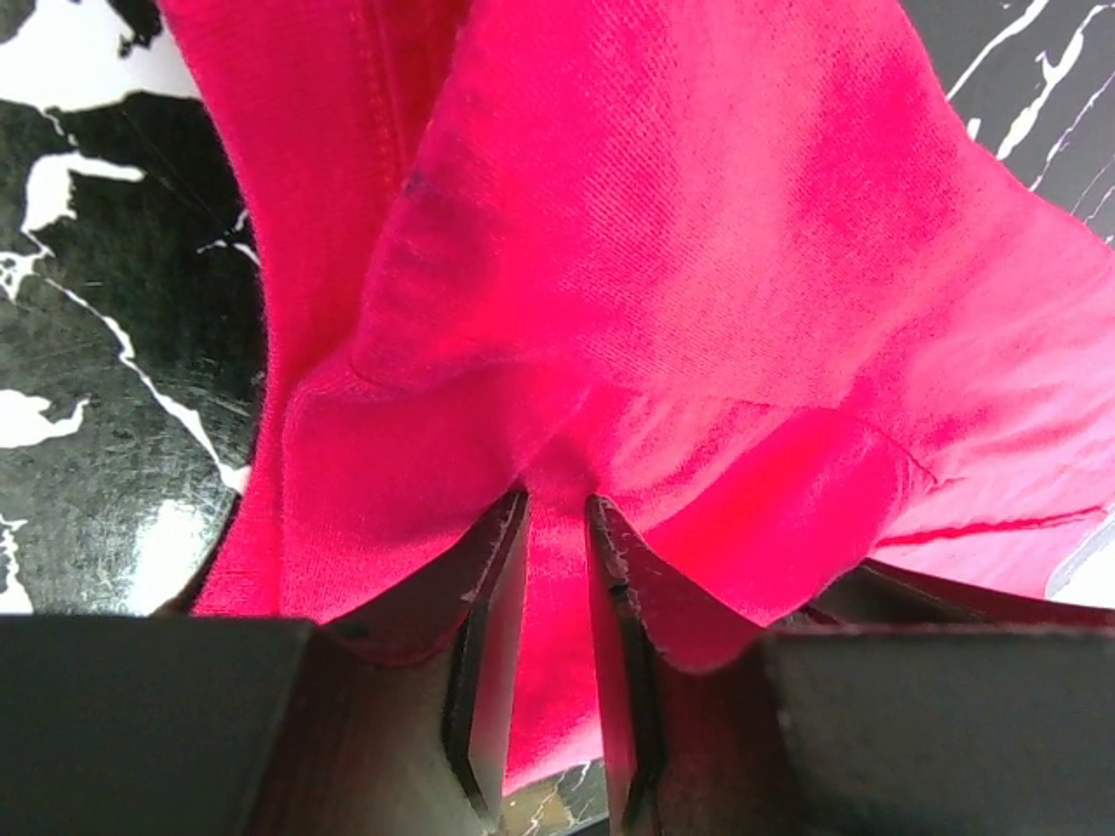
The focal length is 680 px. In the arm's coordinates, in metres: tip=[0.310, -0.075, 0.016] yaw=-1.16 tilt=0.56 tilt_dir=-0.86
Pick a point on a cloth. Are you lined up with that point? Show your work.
Cloth: at (687, 260)
Where the gripper would land: (551, 512)
Error right in the picture ~ 0.023 m
Error up in the picture ~ 0.058 m
Picture right, in the arm's axes = (cos(yaw), sin(yaw)) = (cos(-1.16), sin(-1.16)) = (0.399, -0.917)
Picture up, in the arm's axes = (-sin(yaw), cos(yaw)) = (0.917, 0.399)
Move = error right * picture right + error up * picture up = 0.023 * (0.399, -0.917) + 0.058 * (0.917, 0.399) = (0.062, 0.002) m
New position = tip + move = (0.310, -0.075) + (0.062, 0.002) = (0.372, -0.073) m
Distance to move = sqrt(0.062**2 + 0.002**2) = 0.062 m
Lined up (within 0.02 m)? 0.062 >= 0.02, so no
